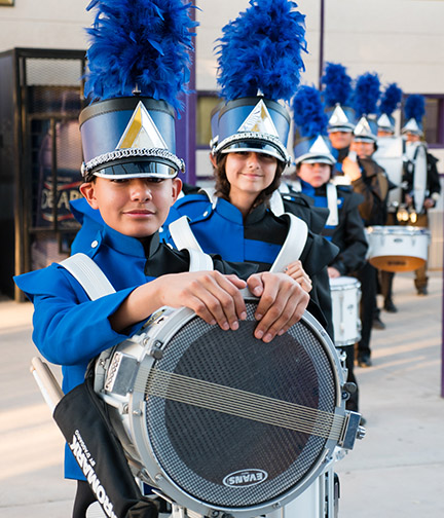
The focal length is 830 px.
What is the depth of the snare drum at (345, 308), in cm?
454.3
